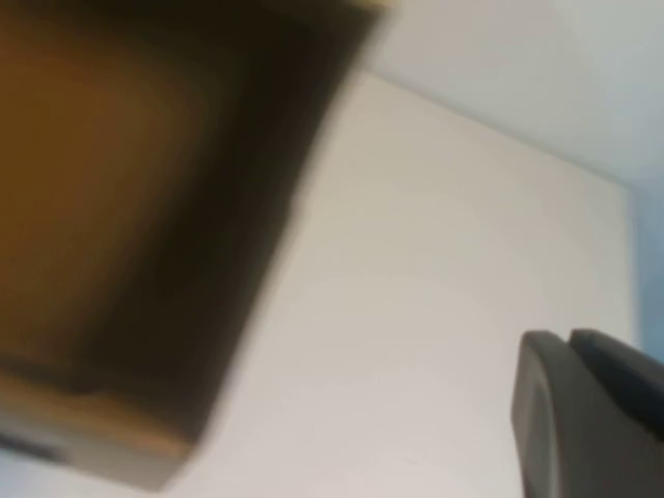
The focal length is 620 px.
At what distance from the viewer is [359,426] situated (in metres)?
0.496

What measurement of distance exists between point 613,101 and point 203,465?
59.8cm

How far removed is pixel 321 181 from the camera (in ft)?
2.092

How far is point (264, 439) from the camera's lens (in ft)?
1.530

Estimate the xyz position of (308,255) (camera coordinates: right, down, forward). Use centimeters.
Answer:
(-1.4, 0.0, 57.8)

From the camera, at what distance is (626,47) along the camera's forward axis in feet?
2.214

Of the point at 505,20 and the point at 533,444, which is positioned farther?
the point at 505,20

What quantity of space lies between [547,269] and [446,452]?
0.842 ft

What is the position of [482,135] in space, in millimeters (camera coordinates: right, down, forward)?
(195, -148, 769)

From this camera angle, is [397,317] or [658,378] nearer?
[658,378]

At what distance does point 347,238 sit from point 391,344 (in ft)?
0.382

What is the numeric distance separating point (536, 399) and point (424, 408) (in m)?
0.437

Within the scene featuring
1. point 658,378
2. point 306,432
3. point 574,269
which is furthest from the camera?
point 574,269

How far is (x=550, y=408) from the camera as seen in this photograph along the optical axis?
9.2cm

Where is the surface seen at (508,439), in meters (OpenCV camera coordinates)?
(0.157, 0.155, 0.534)

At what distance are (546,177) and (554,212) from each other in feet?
0.177

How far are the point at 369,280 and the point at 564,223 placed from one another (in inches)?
10.87

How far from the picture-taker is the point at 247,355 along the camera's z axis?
1.644ft

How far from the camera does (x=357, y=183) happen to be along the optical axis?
653mm

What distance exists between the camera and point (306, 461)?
1.533 ft

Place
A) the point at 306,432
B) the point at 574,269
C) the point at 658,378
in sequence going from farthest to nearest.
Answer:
the point at 574,269, the point at 306,432, the point at 658,378

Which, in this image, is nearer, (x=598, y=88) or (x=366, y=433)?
(x=366, y=433)

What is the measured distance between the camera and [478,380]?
55.8 centimetres
